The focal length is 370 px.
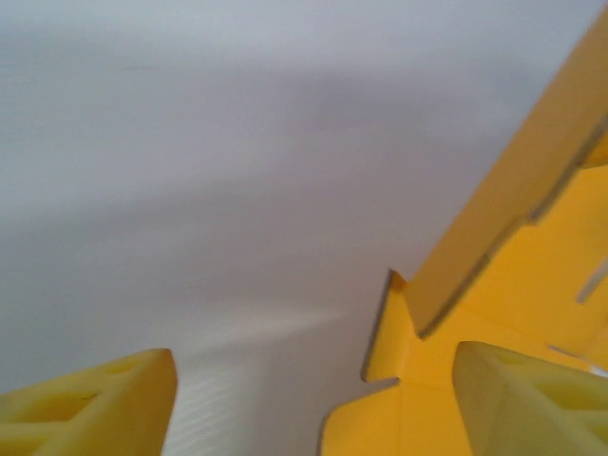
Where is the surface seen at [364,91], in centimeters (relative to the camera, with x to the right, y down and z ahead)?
(4.8, -10.3, 28.2)

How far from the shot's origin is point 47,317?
0.16m

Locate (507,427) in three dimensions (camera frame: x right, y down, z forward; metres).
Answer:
(0.042, 0.040, 0.074)

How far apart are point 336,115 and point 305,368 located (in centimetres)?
16.9

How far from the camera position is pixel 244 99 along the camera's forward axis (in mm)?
236

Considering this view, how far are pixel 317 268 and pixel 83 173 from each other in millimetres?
132

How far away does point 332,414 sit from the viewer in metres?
0.19

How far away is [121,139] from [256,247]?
0.301 ft

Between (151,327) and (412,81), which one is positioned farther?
(412,81)

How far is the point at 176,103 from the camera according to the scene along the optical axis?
0.708 feet

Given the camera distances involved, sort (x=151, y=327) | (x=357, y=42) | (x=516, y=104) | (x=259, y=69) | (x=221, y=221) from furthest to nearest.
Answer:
1. (x=516, y=104)
2. (x=357, y=42)
3. (x=259, y=69)
4. (x=221, y=221)
5. (x=151, y=327)

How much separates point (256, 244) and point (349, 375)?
88 millimetres

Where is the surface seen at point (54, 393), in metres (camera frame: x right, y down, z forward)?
(-0.047, 0.032, 0.070)

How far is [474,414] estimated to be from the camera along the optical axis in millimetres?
87

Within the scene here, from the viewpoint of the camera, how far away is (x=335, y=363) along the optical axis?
202mm

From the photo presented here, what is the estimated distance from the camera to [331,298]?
0.21 metres

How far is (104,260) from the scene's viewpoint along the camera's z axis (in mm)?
174

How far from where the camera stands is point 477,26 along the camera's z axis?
15.11 inches

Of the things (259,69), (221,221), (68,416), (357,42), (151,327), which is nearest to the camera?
(68,416)

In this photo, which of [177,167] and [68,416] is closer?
[68,416]

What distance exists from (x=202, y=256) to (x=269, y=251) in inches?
1.45

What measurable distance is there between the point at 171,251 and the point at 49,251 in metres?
0.05

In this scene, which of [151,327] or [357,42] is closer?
[151,327]
